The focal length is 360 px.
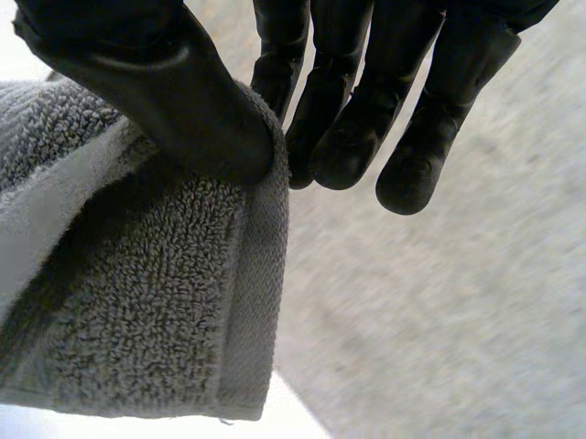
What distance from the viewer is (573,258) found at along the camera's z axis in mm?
553

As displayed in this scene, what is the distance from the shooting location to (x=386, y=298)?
0.64 metres

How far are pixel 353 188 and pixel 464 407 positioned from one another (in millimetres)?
416

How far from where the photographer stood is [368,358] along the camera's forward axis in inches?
25.69

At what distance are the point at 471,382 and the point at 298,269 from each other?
1.148 ft

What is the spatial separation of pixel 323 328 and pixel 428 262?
227 mm

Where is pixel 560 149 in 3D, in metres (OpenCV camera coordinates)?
(0.424, -0.105, 0.559)

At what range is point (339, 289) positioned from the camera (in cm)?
67.3

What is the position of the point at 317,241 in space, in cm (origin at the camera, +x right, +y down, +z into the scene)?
(5.2, 4.8, 68.9)

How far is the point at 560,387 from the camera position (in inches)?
21.80

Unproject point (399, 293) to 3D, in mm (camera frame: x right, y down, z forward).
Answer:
(194, 136, 637)

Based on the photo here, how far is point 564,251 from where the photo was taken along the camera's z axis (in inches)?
21.90

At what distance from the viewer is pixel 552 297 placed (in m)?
0.56

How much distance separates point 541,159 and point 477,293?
0.777ft

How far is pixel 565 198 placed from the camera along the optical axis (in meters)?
0.56

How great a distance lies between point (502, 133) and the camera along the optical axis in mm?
586

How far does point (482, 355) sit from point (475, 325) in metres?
0.05

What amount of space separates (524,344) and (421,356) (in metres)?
0.16
